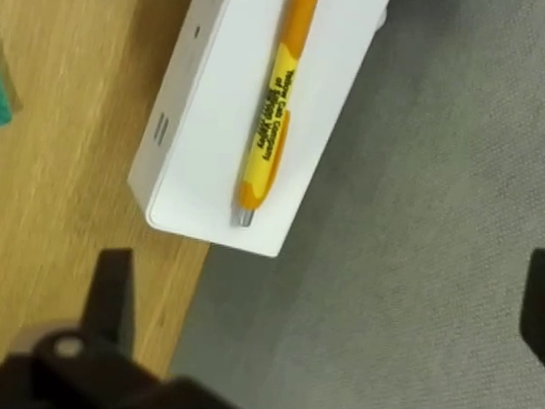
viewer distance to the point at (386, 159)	42.9 cm
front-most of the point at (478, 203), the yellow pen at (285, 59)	The yellow pen at (285, 59)
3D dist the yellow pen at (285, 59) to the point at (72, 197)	15.1 cm
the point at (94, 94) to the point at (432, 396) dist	22.8 cm
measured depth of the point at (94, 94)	36.1 cm
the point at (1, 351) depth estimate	39.9 cm
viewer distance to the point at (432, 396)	37.3 cm
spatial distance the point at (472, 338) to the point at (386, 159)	11.7 cm
